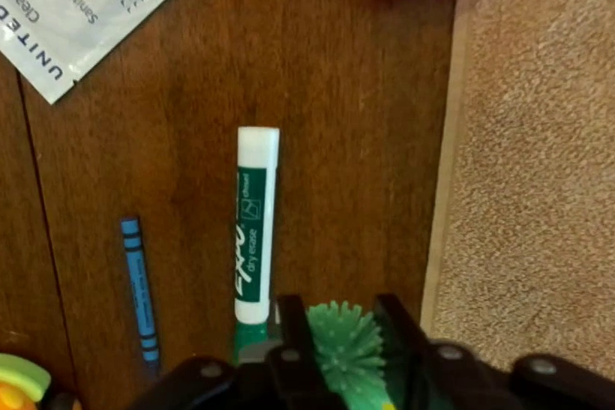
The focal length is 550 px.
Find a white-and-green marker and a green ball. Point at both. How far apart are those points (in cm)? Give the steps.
White-and-green marker: at (255, 232), depth: about 25.3 cm
Green ball: at (346, 353), depth: about 16.6 cm
Gap in the image plane: about 4.8 cm
Depth gap = 25.3 - 16.6 = 8.7 cm
Distance = sqrt(gap in the image plane^2 + depth gap^2) = sqrt(4.8^2 + 8.7^2) = 9.9 cm
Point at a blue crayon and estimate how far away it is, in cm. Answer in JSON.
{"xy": [140, 288], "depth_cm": 26.4}
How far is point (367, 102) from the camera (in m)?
0.26
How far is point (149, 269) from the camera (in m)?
0.27
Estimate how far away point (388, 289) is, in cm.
28.7
